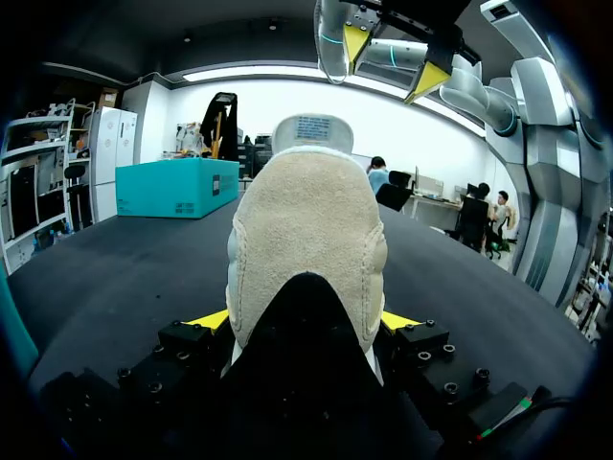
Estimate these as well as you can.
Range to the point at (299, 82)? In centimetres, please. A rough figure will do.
~261 centimetres

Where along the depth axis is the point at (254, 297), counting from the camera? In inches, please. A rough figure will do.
~3 inches

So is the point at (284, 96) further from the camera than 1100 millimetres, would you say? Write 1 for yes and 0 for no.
1

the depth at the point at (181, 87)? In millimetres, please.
~2466 millimetres

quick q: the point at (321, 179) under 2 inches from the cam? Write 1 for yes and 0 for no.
0

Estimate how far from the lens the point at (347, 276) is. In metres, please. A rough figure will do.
~0.08 metres

